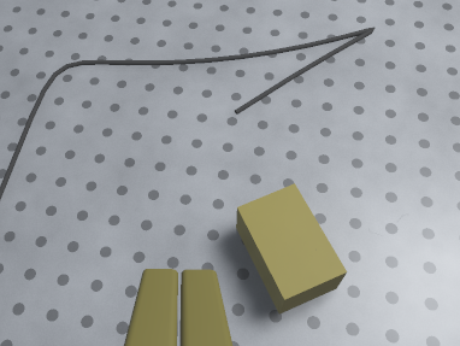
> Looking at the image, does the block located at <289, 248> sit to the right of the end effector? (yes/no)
yes
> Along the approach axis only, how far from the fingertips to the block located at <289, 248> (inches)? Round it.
6
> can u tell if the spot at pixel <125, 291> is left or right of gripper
left
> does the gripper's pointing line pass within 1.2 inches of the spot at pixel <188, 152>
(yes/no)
no
